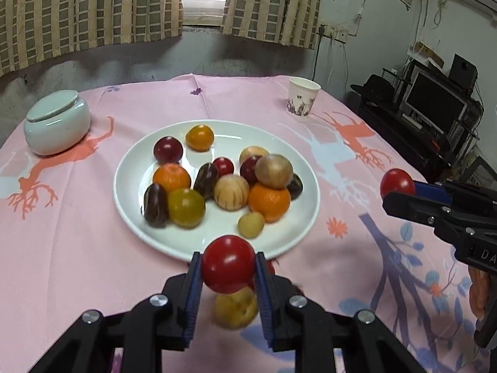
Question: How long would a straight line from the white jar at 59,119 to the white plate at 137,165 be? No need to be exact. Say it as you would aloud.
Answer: seven inches

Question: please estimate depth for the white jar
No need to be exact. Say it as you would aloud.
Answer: eleven inches

